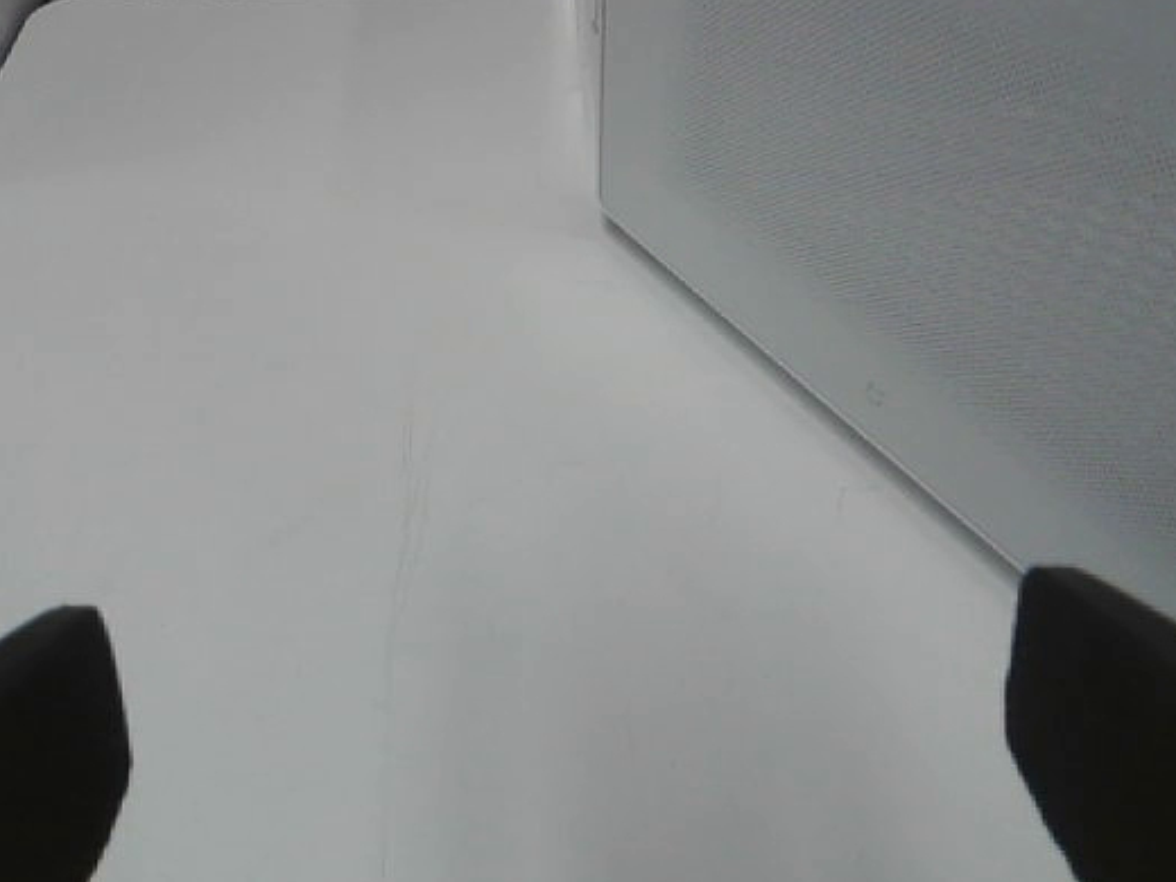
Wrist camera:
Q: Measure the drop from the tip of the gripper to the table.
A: Approx. 0.244 metres
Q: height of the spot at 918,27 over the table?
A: Approx. 0.174 metres
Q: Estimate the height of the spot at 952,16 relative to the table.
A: Approx. 0.182 metres
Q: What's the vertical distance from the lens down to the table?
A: Approx. 0.356 metres
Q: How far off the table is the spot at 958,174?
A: Approx. 0.138 metres
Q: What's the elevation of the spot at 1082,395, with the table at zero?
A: Approx. 0.096 metres
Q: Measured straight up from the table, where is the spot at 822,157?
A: Approx. 0.113 metres
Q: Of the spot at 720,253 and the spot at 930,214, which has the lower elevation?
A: The spot at 720,253
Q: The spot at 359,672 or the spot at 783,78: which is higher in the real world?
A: The spot at 783,78
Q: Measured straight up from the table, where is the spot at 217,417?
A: Approx. 0.000 metres
